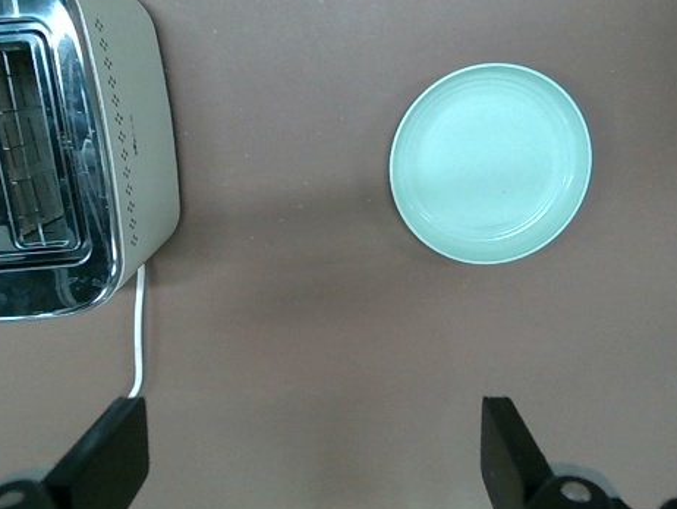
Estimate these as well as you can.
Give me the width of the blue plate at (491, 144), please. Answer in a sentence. The physical width of the blue plate at (491, 144) comes out to 19.9cm.
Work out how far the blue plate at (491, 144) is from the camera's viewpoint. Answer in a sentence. The distance from the camera to the blue plate at (491, 144) is 56.7cm.
